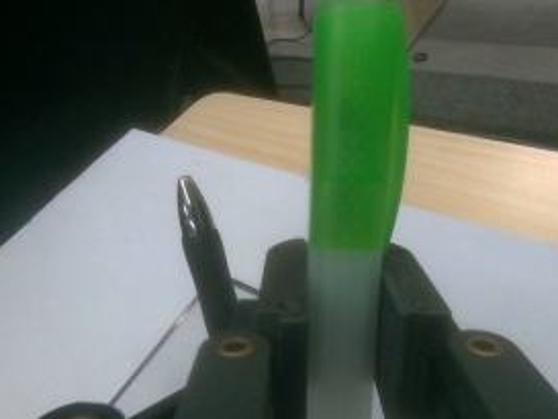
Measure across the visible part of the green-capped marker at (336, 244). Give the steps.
Actual span ≈ 1.4 cm
Edge pixels: (309, 244), (386, 246)
Apparent span = sqrt((386 - 309)^2 + (246 - 244)^2) = 77 px
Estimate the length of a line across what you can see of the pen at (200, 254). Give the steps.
Actual span ≈ 1.1 cm
Edge pixels: (186, 258), (223, 248)
Apparent span = sqrt((223 - 186)^2 + (258 - 248)^2) = 38 px
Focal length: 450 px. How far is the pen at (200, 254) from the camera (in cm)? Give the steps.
Depth = focal length * actual span / apparent span = 450 * 1.1 / 38 = 13.0 cm
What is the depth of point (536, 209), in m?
0.28
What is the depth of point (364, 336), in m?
0.08
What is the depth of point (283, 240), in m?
0.28
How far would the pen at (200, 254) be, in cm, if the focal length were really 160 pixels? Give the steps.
Depth = focal length * actual span / apparent span = 160 * 1.1 / 38 = 4.6 cm
